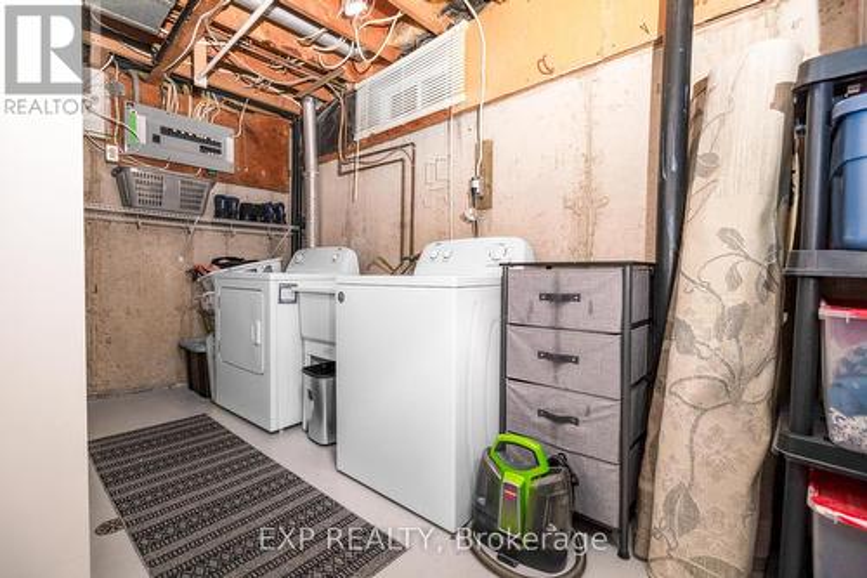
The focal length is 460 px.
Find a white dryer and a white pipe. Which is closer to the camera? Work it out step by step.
White dryer: pixel (423, 374), depth ≈ 164.6 cm
White pipe: pixel (311, 170), depth ≈ 325.8 cm
Comparison: 164.6 < 325.8
Answer: white dryer
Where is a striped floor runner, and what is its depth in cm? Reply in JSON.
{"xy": [229, 509], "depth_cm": 173.1}
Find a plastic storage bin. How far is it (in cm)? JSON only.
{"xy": [198, 365], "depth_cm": 295.1}
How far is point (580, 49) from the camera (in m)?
2.002
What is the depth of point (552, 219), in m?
2.112
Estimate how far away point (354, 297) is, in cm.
185.8
